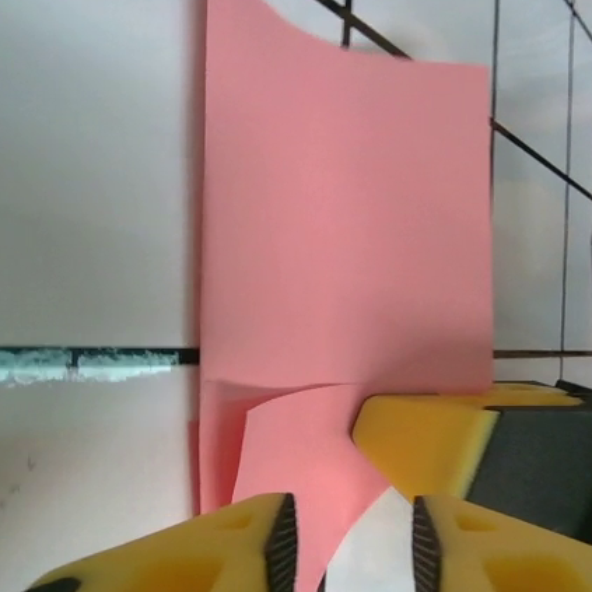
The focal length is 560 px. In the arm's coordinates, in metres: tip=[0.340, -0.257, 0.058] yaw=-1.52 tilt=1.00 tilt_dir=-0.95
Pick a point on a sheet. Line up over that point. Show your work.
Sheet: pixel (350, 231)
Spot straight below the gripper: (185, 473)
Offset right in the picture ≈ 0.054 m
Offset up in the picture ≈ 0.061 m
Picture right, in the arm's axes = (cos(yaw), sin(yaw)) = (cos(-1.52), sin(-1.52)) = (0.051, -0.999)
Picture up, in the arm's axes = (-sin(yaw), cos(yaw)) = (0.999, 0.051)
Move = offset right · picture right + offset up · picture up = 0.054 · (0.051, -0.999) + 0.061 · (0.999, 0.051) = (0.064, -0.051) m
New position = tip + move = (0.340, -0.257) + (0.064, -0.051) = (0.404, -0.308) m
Length of the move = √(0.064² + (-0.051)²) = 0.082 m
Already lined up (within 0.02 m)? 0.082 ≥ 0.02, so no
